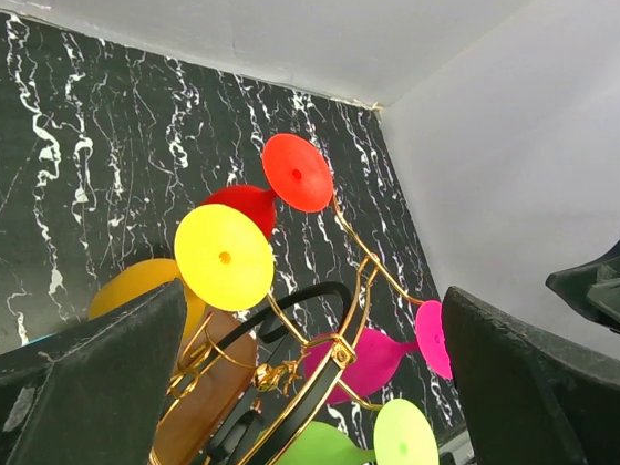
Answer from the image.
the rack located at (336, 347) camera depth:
296 mm
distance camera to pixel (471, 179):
917 mm
